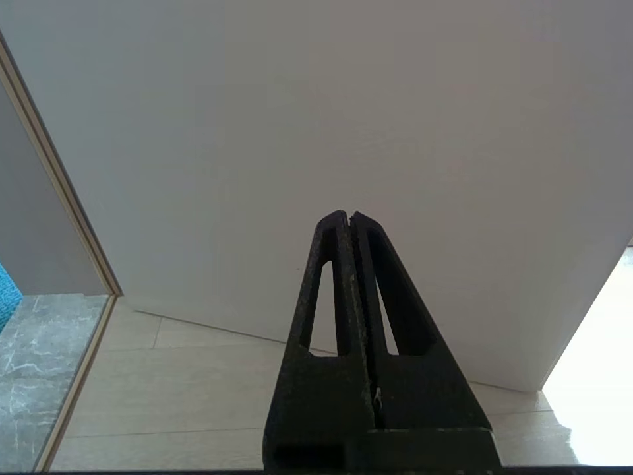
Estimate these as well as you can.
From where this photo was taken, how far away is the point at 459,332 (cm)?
about 80.6 centimeters
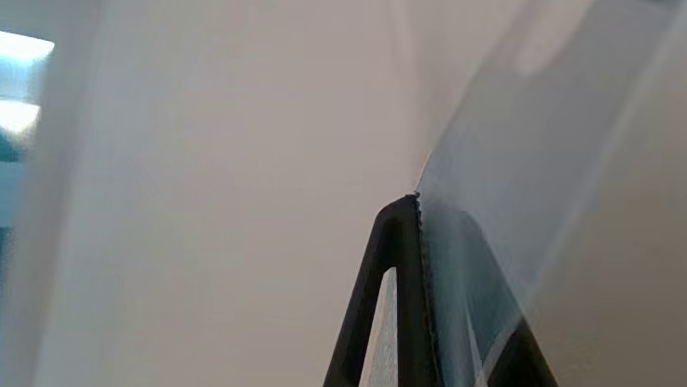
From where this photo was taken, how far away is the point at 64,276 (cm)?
about 81.4 centimeters
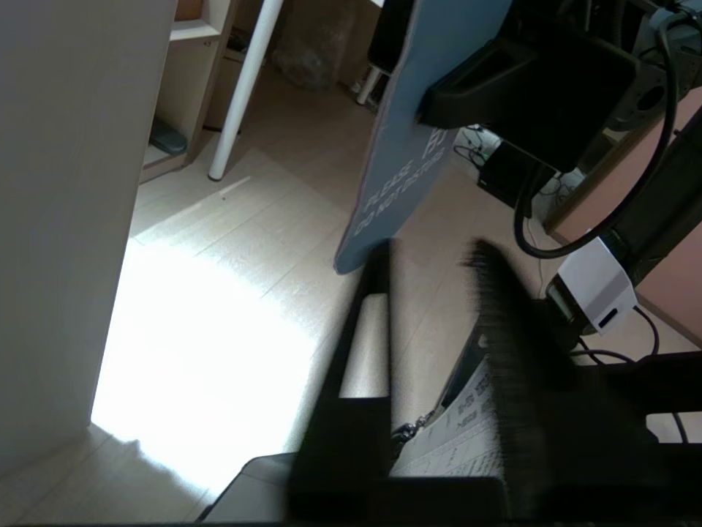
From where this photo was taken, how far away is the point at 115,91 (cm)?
about 42.1 centimeters
